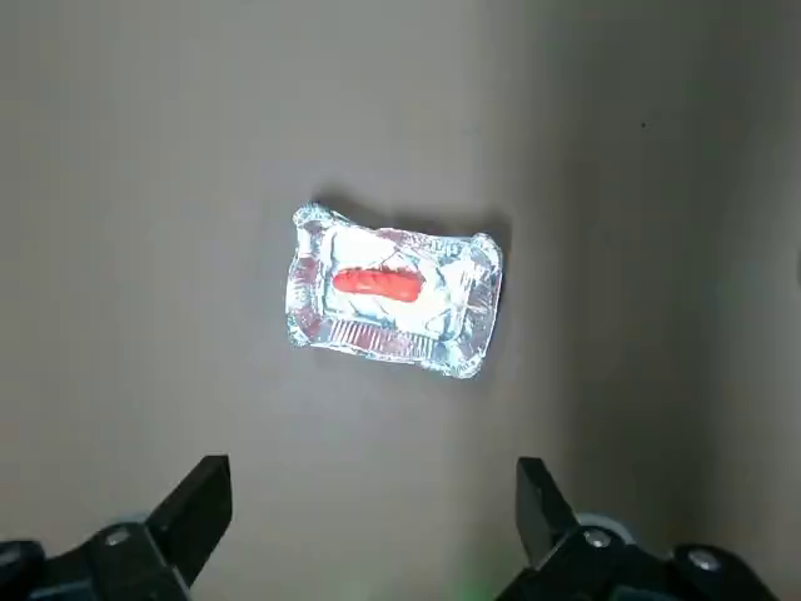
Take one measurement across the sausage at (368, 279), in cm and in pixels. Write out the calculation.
Actual size ≈ 9.4 cm
Edges: (335, 274), (420, 288)
Apparent size = sqrt((420 - 335)^2 + (288 - 274)^2) = 86 px
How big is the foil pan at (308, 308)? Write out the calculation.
Actual size ≈ 22.3 cm
Edges: (289, 273), (497, 310)
Apparent size = sqrt((497 - 289)^2 + (310 - 273)^2) = 211 px
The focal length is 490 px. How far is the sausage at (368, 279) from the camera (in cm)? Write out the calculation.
Distance = focal length * actual size / apparent size = 490 * 9.4 / 86 = 53.6 cm
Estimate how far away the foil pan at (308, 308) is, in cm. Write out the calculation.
Distance = focal length * actual size / apparent size = 490 * 22.3 / 211 = 51.8 cm
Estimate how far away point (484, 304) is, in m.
0.520
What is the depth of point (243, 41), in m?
0.504
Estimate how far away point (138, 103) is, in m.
0.525
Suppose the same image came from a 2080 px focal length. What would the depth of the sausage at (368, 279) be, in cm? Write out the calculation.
Distance = focal length * actual size / apparent size = 2080 * 9.4 / 86 = 227.3 cm
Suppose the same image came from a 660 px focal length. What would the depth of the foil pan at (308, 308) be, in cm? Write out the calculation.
Distance = focal length * actual size / apparent size = 660 * 22.3 / 211 = 69.8 cm
